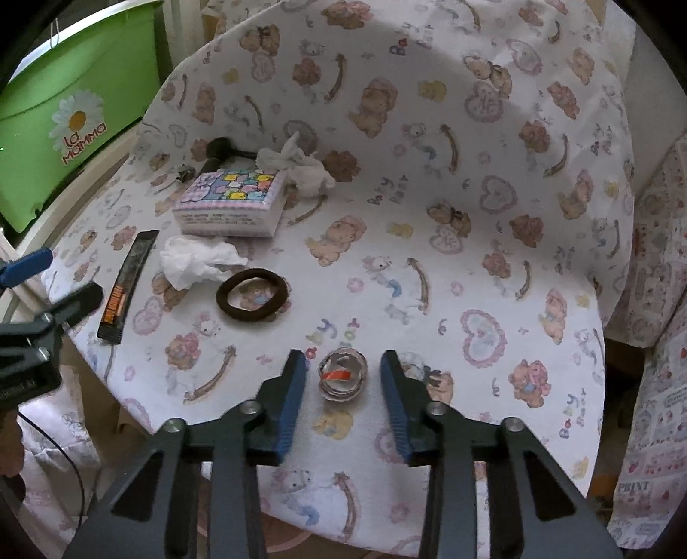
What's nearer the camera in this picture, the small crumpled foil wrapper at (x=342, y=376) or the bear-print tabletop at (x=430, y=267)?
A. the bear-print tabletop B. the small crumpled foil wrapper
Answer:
B.
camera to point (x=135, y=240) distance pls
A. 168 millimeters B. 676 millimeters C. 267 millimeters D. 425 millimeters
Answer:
A.
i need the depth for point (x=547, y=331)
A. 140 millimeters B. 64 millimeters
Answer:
A.
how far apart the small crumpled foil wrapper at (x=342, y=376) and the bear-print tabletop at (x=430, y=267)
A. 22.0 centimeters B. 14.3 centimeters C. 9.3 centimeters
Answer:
C.
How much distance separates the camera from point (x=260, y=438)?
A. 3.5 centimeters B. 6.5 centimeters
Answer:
B.
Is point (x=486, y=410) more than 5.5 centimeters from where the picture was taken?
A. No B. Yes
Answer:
B.
